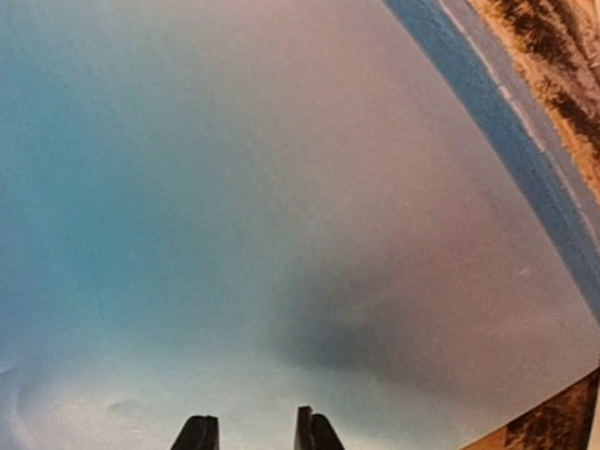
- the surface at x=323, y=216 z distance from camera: 114 millimeters
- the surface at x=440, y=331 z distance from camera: 111 millimeters
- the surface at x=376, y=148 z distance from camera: 109 millimeters
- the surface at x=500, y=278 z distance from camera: 106 millimeters
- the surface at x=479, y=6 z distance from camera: 98 millimeters
